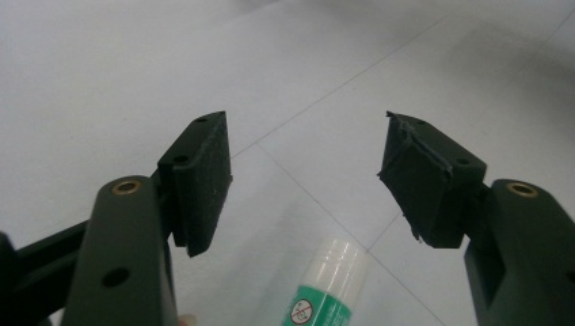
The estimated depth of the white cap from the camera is 12.9 centimetres.
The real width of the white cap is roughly 2.3 centimetres.
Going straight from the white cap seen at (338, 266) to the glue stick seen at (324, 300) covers 1.6 centimetres.
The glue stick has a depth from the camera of 11.9 centimetres.
